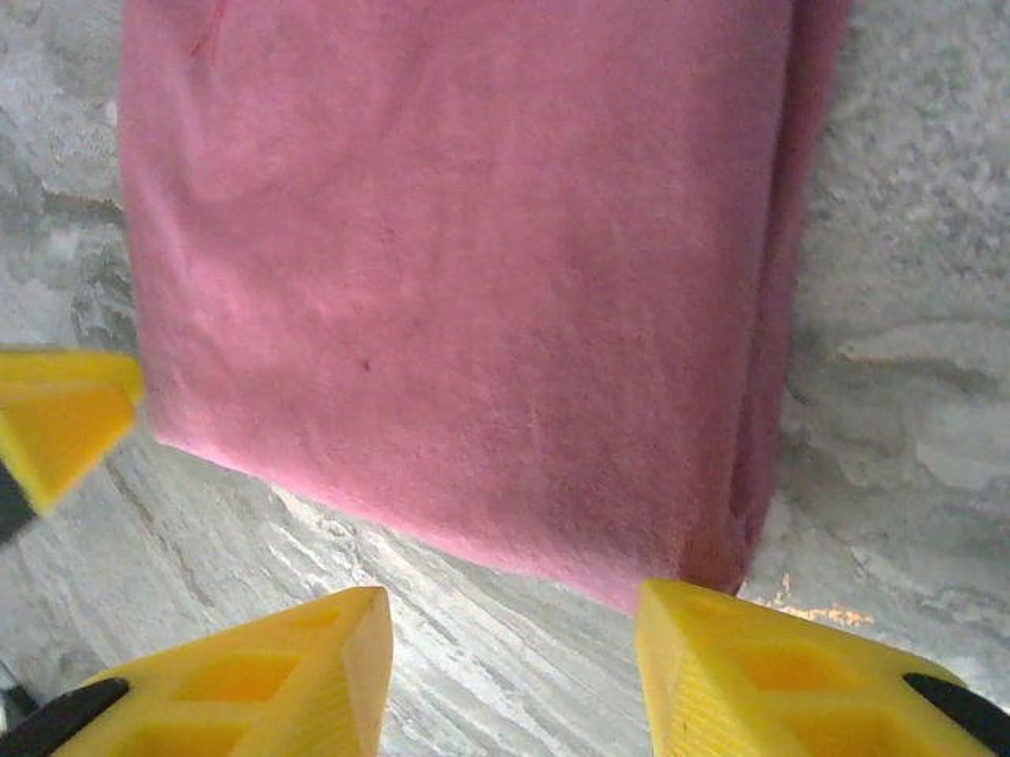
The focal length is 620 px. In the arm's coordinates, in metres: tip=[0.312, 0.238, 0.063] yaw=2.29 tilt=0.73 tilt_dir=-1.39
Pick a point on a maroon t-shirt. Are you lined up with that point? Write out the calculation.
Maroon t-shirt: pixel (475, 268)
Going straight down, the gripper lands at: (584, 567)
Error right in the image ≈ -0.025 m
Error up in the image ≈ 0.055 m
Image right, in the arm's axes = (cos(yaw), sin(yaw)) = (cos(2.29), sin(2.29)) = (-0.659, 0.752)
Image up, in the arm's axes = (-sin(yaw), cos(yaw)) = (-0.752, -0.659)
Move = error right × image right + error up × image up = -0.025 × (-0.659, 0.752) + 0.055 × (-0.752, -0.659) = (-0.025, -0.055) m
Goal = tip + move = (0.312, 0.238) + (-0.025, -0.055) = (0.287, 0.183) m
Length of the move = √((-0.025)² + (-0.055)²) = 0.060 m
Lined up (within 0.02 m)? 0.060 ≥ 0.02, so no
